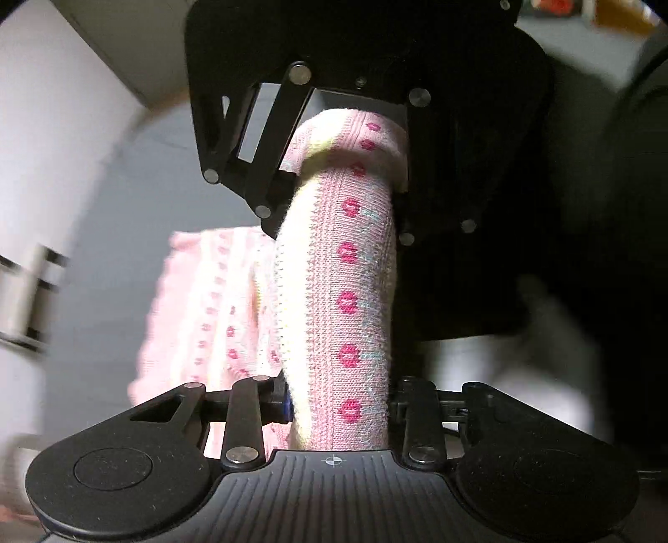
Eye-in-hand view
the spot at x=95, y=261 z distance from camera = 44 centimetres.
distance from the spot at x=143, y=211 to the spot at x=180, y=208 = 10 centimetres.
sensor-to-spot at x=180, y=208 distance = 41 centimetres.
